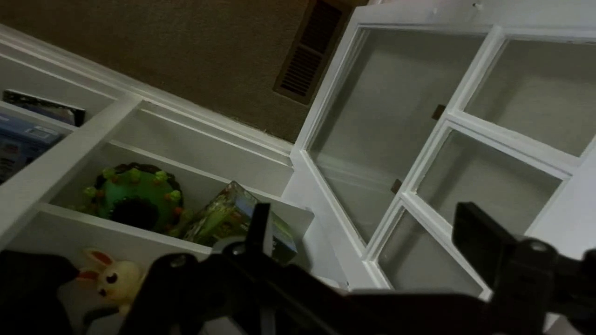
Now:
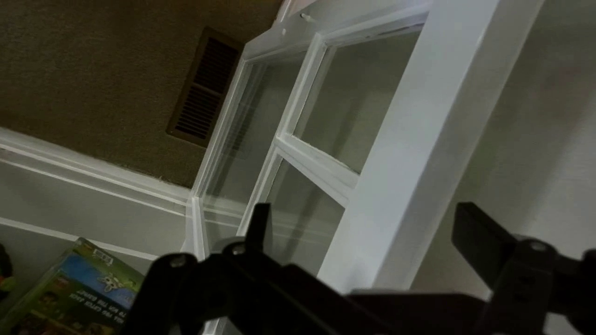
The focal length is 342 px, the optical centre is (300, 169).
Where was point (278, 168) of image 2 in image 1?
[446, 138]
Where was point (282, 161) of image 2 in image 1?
[450, 132]
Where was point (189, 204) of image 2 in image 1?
[293, 156]
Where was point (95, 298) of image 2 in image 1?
hidden
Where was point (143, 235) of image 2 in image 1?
[253, 180]
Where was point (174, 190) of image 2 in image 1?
[277, 142]
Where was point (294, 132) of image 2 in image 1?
[464, 109]
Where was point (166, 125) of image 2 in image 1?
[273, 83]
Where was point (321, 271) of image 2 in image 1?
[539, 222]
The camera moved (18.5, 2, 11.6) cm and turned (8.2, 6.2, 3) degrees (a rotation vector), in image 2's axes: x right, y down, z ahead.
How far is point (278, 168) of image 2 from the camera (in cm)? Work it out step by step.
Match in image 1: (446, 138)
Lens distortion: small
Corrected for the turn = (446, 138) rotated by (-8.2, -6.2, -3) degrees = (403, 181)
Disparity in x = 403 - 278 = 125 px
Pixels from centre = 403 - 300 = 103 px
Depth = (focal length * move right - pixels from centre * move ahead) / disparity = (342 * 18.5 - 103 * 11.6) / 125 = (6327 - 1194.8) / 125 = 5132.2 / 125 = 41.1 cm
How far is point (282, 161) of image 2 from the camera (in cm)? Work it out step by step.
Match in image 1: (450, 132)
Lens distortion: small
Corrected for the turn = (450, 132) rotated by (-8.2, -6.2, -3) degrees = (406, 175)
Disparity in x = 406 - 282 = 124 px
Pixels from centre = 406 - 300 = 106 px
Depth = (focal length * move right - pixels from centre * move ahead) / disparity = (342 * 18.5 - 106 * 11.6) / 124 = (6327 - 1229.6) / 124 = 5097.4 / 124 = 41.1 cm
